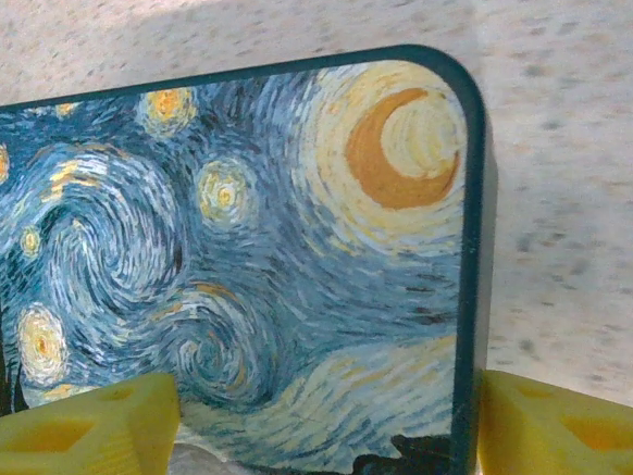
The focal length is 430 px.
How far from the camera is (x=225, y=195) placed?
0.087m

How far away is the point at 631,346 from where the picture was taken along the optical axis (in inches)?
4.70

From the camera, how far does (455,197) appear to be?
68 millimetres

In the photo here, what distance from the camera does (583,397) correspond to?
76 millimetres

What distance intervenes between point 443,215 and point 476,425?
39 millimetres

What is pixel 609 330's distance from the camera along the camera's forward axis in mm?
122

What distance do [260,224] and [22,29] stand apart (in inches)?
9.99

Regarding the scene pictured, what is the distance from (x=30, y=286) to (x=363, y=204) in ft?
0.331

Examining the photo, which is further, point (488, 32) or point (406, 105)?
point (488, 32)

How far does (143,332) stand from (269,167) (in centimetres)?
5.0

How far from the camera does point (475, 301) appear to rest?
68 mm

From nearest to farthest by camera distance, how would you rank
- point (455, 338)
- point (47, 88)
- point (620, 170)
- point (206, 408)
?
point (455, 338) < point (206, 408) < point (620, 170) < point (47, 88)

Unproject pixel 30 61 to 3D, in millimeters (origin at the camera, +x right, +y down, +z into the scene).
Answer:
(-163, -101, 239)

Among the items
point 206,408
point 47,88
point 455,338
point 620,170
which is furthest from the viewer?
point 47,88

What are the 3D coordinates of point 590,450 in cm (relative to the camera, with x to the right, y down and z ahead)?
(3.9, 3.0, 6.0)

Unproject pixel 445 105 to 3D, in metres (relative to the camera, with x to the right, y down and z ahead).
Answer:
(0.021, -0.021, 0.068)

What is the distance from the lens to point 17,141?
0.390ft

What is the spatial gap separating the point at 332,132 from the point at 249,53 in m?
0.116

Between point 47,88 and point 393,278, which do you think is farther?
point 47,88

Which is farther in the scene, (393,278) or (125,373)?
(125,373)

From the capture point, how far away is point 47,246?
0.115 metres

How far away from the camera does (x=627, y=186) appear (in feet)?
0.390

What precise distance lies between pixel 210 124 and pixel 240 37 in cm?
10.5
